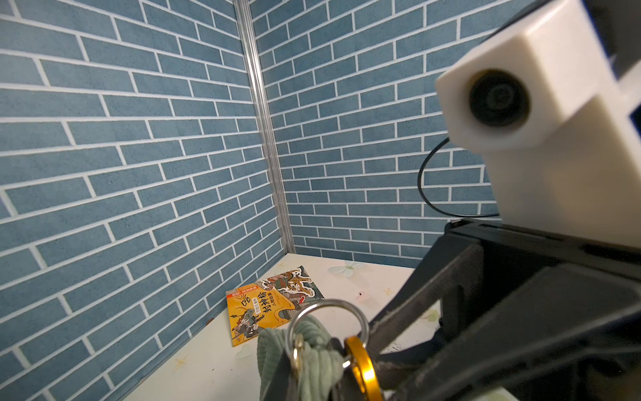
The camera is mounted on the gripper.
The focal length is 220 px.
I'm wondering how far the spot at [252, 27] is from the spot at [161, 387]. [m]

About 0.881 meters

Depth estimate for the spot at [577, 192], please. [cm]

About 8.0 centimeters

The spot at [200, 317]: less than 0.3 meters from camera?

No

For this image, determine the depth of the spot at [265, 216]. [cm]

About 79.9 centimeters

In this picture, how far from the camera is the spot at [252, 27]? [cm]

About 68.3 centimeters

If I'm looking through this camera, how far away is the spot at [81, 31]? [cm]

About 38.1 centimeters

